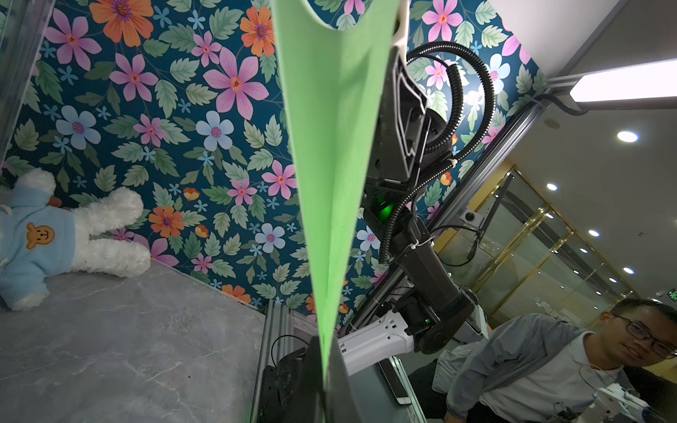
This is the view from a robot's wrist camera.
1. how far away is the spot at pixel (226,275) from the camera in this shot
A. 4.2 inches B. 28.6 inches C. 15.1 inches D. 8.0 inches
B
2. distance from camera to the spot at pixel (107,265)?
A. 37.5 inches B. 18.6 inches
B
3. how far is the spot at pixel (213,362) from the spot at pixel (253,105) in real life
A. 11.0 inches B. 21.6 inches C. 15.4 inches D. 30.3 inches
B
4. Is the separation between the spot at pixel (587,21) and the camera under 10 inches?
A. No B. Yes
A
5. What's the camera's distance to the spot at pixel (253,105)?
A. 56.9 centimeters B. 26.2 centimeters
A
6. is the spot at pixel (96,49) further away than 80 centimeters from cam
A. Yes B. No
B
